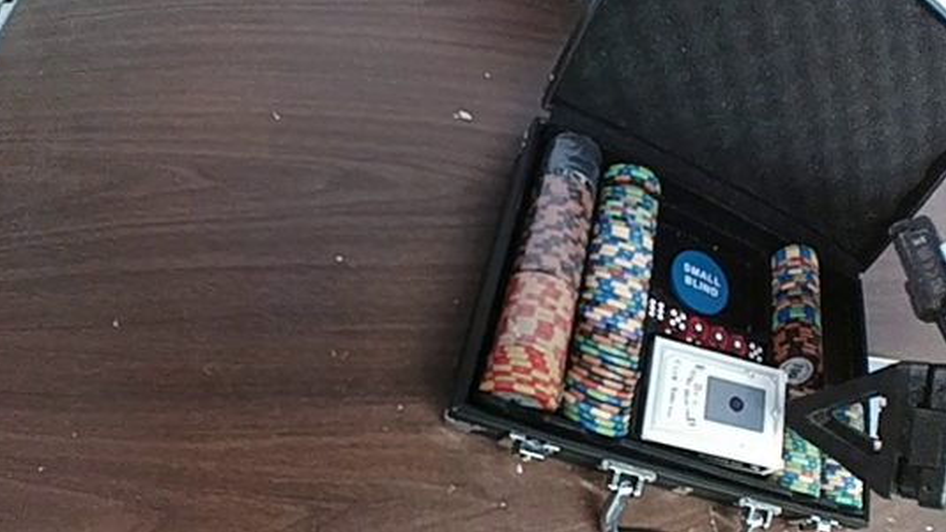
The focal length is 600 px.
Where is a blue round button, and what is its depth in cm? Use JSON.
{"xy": [701, 285], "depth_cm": 39.5}
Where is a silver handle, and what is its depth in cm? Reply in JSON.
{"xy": [626, 488], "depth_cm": 30.4}
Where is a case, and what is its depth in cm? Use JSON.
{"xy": [752, 55], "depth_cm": 33.7}
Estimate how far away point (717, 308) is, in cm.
39.1
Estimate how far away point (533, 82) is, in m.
0.43
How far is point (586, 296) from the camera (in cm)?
33.1
